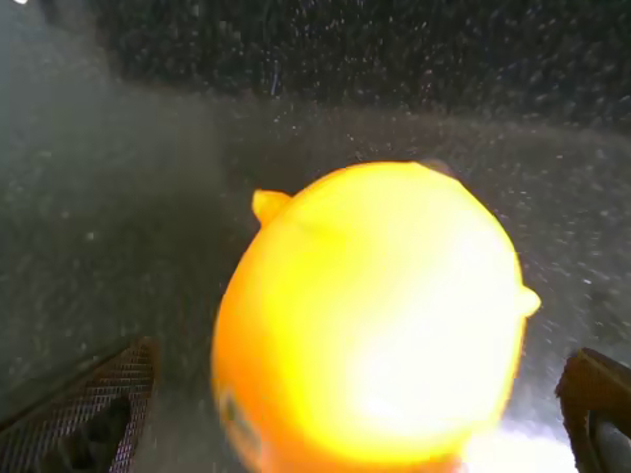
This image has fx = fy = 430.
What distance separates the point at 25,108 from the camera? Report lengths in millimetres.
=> The point at 25,108 has a depth from the camera of 236 millimetres.
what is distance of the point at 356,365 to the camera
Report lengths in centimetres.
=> The point at 356,365 is at a depth of 7.8 centimetres.
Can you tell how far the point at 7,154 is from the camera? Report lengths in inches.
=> In this image, the depth of the point at 7,154 is roughly 9.0 inches.
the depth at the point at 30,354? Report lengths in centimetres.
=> The point at 30,354 appears at a camera distance of 20.0 centimetres.
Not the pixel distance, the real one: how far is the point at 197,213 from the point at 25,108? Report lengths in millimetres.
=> Straight-line distance, the point at 197,213 to the point at 25,108: 115 millimetres.
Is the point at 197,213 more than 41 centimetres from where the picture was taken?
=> no
